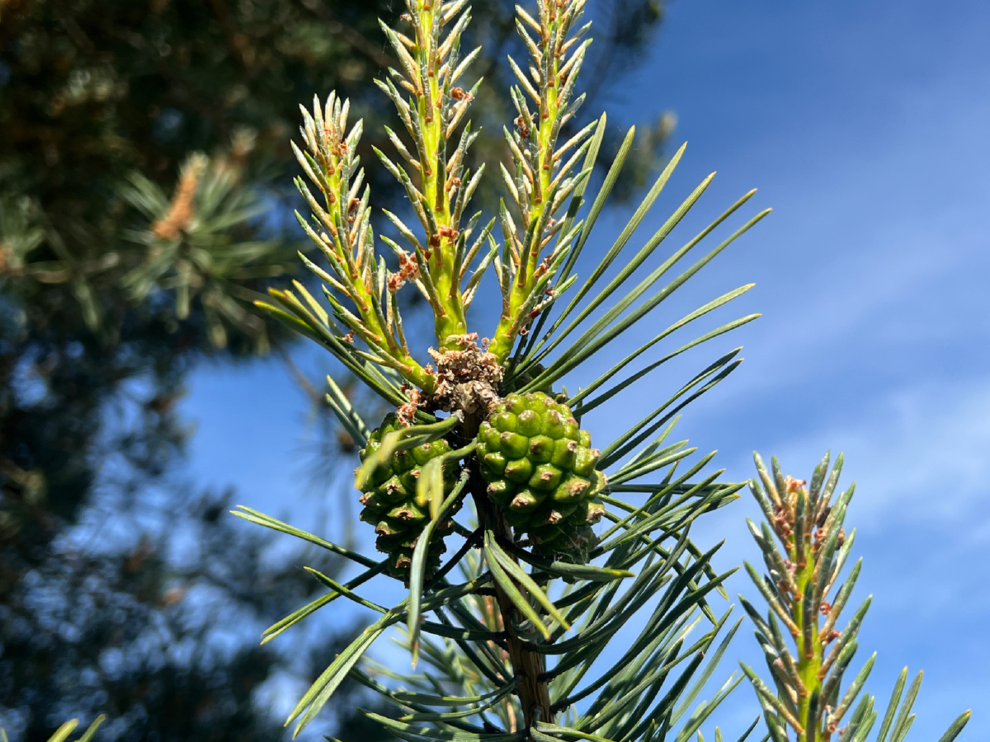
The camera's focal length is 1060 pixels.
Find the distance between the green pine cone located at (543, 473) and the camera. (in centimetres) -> 20.0
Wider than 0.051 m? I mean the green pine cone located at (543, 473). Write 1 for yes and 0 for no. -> 0
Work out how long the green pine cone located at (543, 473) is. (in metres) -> 0.035
